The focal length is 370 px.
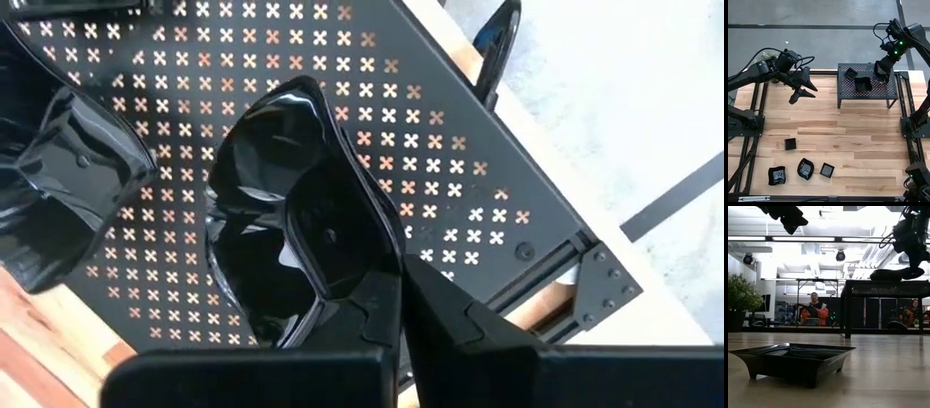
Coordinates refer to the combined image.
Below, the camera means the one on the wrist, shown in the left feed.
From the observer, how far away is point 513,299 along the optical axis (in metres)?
0.328

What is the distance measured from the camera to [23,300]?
37.8 cm

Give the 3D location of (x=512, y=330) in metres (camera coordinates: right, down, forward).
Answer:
(0.024, 0.022, 0.063)

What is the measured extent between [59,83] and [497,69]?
0.856 ft

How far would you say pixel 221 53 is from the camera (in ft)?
0.573

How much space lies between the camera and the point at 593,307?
31.7cm

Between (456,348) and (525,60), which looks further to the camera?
(525,60)

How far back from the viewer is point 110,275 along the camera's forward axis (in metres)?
0.199

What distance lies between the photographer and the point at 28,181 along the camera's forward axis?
182mm

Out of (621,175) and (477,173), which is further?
(621,175)

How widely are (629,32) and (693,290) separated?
0.809 metres

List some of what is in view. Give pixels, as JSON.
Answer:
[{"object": "wavy-rimmed plate", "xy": [290, 215]}]

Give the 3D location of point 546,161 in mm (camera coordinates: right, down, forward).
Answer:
(151, -36, 313)

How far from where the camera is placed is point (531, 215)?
0.584 feet

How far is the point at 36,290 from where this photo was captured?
158 mm

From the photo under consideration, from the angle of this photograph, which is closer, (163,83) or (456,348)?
(456,348)

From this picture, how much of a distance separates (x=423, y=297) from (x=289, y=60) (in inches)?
5.47

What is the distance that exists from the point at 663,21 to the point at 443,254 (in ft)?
4.090
